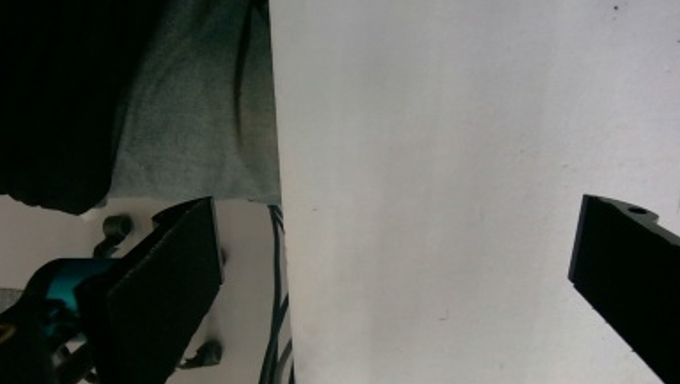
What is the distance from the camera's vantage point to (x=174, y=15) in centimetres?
32.4

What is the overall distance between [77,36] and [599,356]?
42.6 cm

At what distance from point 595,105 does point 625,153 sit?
0.110 ft

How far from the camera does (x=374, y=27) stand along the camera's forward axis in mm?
208

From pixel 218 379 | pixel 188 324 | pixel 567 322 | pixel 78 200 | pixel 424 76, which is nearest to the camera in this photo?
pixel 188 324

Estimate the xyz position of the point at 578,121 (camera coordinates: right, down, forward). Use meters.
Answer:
(0.134, -0.040, 0.210)

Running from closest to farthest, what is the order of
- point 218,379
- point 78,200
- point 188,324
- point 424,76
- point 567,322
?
point 188,324
point 424,76
point 567,322
point 78,200
point 218,379

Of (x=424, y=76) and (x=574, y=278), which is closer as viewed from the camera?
(x=574, y=278)

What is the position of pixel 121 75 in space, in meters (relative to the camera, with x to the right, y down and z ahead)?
(-0.176, -0.094, 0.313)

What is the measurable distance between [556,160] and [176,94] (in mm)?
295

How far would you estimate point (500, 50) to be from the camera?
0.205 meters

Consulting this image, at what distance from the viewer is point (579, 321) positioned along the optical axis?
0.235 metres

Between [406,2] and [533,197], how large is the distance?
13.2 centimetres

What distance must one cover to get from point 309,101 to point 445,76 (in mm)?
77

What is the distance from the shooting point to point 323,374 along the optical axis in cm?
25.5

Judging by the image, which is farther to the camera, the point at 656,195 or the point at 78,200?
the point at 78,200

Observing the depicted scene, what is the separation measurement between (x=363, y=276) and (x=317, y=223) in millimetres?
44

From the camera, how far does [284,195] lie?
231 mm

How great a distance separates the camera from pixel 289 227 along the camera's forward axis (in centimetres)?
23.5

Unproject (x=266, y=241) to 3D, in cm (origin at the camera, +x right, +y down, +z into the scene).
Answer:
(-17.2, 11.7, 91.7)

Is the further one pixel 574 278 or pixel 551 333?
pixel 551 333

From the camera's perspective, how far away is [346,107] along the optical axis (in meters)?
0.218

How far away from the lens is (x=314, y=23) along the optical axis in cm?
21.0
